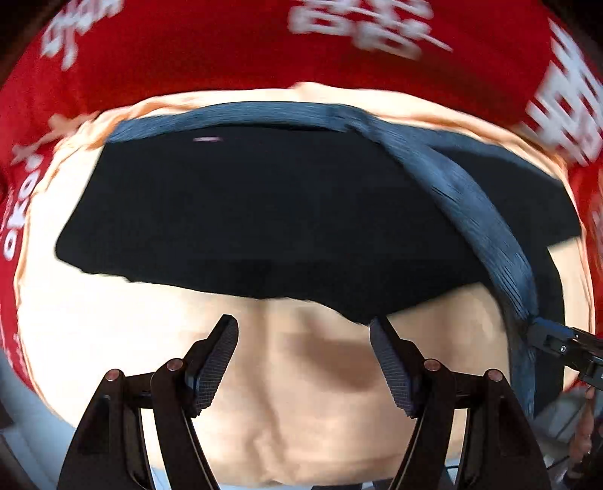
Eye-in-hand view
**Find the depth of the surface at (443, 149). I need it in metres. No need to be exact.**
0.22 m

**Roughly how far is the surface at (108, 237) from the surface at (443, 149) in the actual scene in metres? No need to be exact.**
0.38 m

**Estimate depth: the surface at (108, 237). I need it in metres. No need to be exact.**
0.17 m

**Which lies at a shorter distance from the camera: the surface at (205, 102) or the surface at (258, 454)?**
The surface at (258, 454)

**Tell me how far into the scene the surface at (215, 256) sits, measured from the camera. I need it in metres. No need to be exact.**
0.18 m

